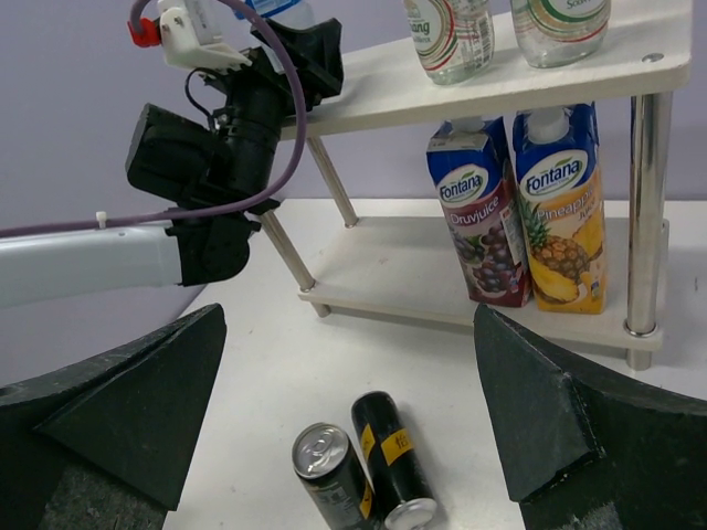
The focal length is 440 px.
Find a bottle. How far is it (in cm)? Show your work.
Position in the image: (453, 30)
Endpoints: (414, 42), (494, 42)
Size in pixels = 494 − 414 = 80 px
True size ≈ 6.7 cm
Depth = focal length × true size ÷ size in pixels = 440 × 6.7 ÷ 80 = 36.9 cm
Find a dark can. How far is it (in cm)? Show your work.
Position in the image: (327, 466)
Endpoints: (309, 493), (362, 469)
Size in pixels = √((362 − 309)² + (493 − 469)²) = 58 px
True size ≈ 5.3 cm
Depth = focal length × true size ÷ size in pixels = 440 × 5.3 ÷ 58 = 40.2 cm
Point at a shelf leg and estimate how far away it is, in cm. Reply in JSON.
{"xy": [652, 110], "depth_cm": 29.5}
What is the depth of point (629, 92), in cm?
28.6
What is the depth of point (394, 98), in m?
0.396
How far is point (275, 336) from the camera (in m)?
0.750
